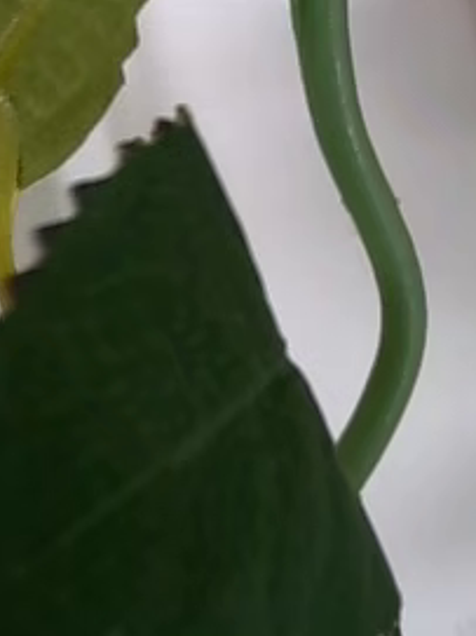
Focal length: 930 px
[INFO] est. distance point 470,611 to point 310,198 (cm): 12
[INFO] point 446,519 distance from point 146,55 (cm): 15
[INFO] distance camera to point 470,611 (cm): 25
